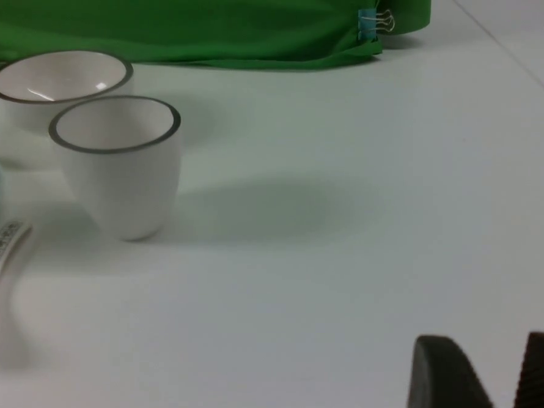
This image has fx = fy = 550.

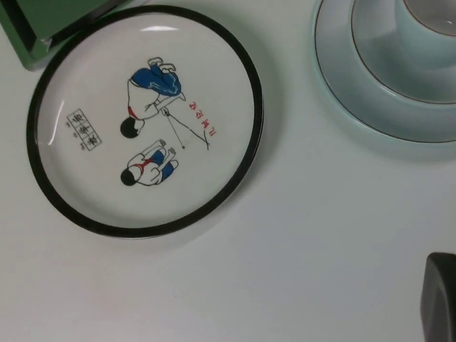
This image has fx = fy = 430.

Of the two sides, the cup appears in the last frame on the right.
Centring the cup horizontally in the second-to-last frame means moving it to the right.
